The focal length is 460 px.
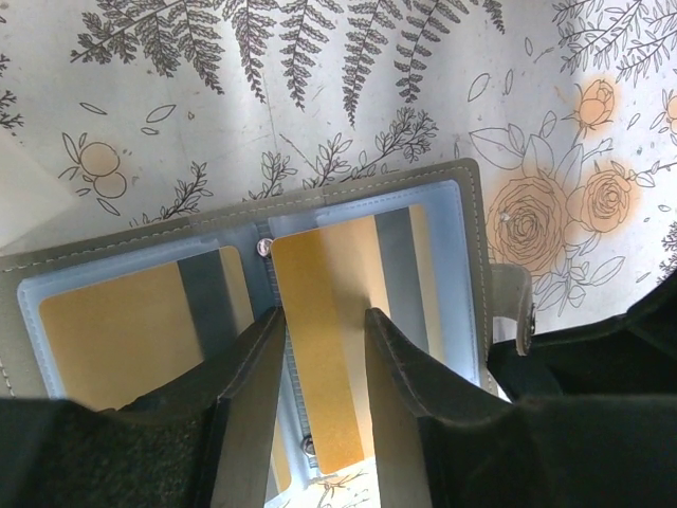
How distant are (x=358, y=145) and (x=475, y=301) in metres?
0.071

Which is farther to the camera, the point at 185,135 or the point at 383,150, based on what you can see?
the point at 383,150

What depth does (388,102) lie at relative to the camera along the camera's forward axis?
0.508ft

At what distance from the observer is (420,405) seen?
7.2 centimetres

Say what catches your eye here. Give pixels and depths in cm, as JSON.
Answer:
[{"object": "grey card holder", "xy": [245, 236], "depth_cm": 14.3}]

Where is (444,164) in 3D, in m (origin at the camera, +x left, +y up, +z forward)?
(-0.038, 0.032, 0.165)

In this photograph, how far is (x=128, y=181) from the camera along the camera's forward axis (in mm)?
133

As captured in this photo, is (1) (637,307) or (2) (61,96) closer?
(1) (637,307)

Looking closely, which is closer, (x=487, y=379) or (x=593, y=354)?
(x=593, y=354)

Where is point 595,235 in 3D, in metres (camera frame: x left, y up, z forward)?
(-0.109, 0.008, 0.193)

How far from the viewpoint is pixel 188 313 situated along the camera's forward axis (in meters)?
0.130

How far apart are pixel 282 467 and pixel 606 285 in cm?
15.6

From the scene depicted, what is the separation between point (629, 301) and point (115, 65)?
223 mm

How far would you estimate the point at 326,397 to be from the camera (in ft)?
0.499

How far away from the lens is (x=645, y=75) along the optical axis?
0.189 metres

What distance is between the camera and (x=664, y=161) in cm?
19.9

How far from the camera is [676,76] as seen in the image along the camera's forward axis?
0.194m
